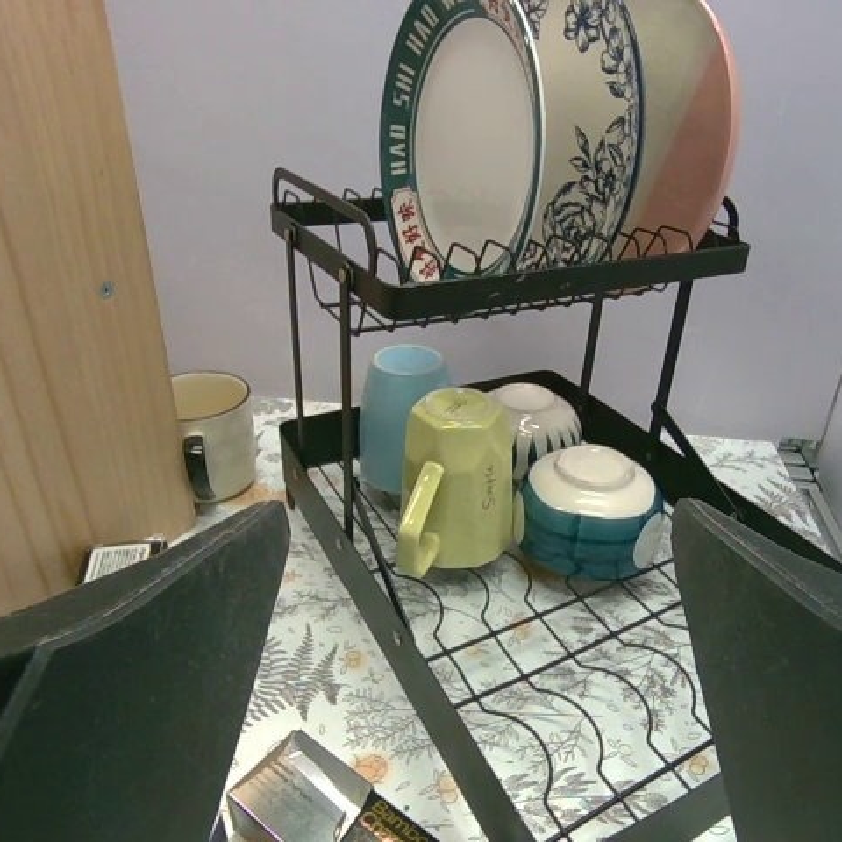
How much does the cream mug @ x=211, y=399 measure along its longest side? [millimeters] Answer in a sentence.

The maximum extent of the cream mug @ x=211, y=399 is roughly 114 millimeters.

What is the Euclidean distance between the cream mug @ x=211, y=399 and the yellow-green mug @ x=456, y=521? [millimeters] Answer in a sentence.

Going straight from the cream mug @ x=211, y=399 to the yellow-green mug @ x=456, y=521 covers 262 millimeters.

